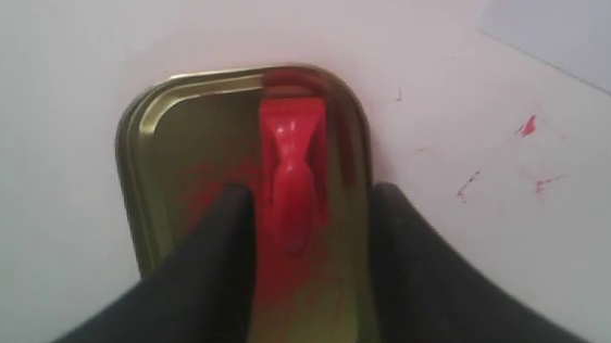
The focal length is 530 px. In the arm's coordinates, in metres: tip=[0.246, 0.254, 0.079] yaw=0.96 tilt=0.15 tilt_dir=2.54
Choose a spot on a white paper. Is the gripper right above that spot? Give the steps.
White paper: at (605, 0)
Spot straight below the gripper: (304, 192)
Offset right in the image ≈ 0.103 m
Offset up in the image ≈ 0.056 m
Image right, in the arm's axes = (cos(yaw), sin(yaw)) = (cos(0.96), sin(0.96)) = (0.574, 0.819)
Image up, in the arm's axes = (-sin(yaw), cos(yaw)) = (-0.819, 0.574)
Move = offset right × image right + offset up × image up = 0.103 × (0.574, 0.819) + 0.056 × (-0.819, 0.574) = (0.013, 0.117) m
Target = tip + move = (0.246, 0.254) + (0.013, 0.117) = (0.259, 0.371) m
Distance to move = √(0.013² + 0.117²) = 0.118 m
Lined up (within 0.02 m)? 0.118 ≥ 0.02, so no
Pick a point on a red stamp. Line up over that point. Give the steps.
Red stamp: at (288, 162)
Spot straight below the gripper: (304, 192)
Offset right in the image ≈ -0.004 m
Offset up in the image ≈ 0.008 m
Image right, in the arm's axes = (cos(yaw), sin(yaw)) = (cos(0.96), sin(0.96)) = (0.574, 0.819)
Image up, in the arm's axes = (-sin(yaw), cos(yaw)) = (-0.819, 0.574)
Move = offset right × image right + offset up × image up = -0.004 × (0.574, 0.819) + 0.008 × (-0.819, 0.574) = (-0.009, 0.001) m
Target = tip + move = (0.246, 0.254) + (-0.009, 0.001) = (0.237, 0.255) m
Distance to move = √((-0.009)² + 0.001²) = 0.009 m
Lined up before the move (within 0.02 m)? 0.009 < 0.02, so yes
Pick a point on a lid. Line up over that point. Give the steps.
Lid: at (135, 153)
Spot straight below the gripper: (304, 192)
Offset right in the image ≈ -0.059 m
Offset up in the image ≈ -0.001 m
Image right, in the arm's axes = (cos(yaw), sin(yaw)) = (cos(0.96), sin(0.96)) = (0.574, 0.819)
Image up, in the arm's axes = (-sin(yaw), cos(yaw)) = (-0.819, 0.574)
Move = offset right × image right + offset up × image up = -0.059 × (0.574, 0.819) + (-0.001) × (-0.819, 0.574) = (-0.033, -0.049) m
Target = tip + move = (0.246, 0.254) + (-0.033, -0.049) = (0.213, 0.205) m
Distance to move = √((-0.033)² + (-0.049)²) = 0.059 m
Lined up before the move (within 0.02 m)? 0.059 ≥ 0.02, so no
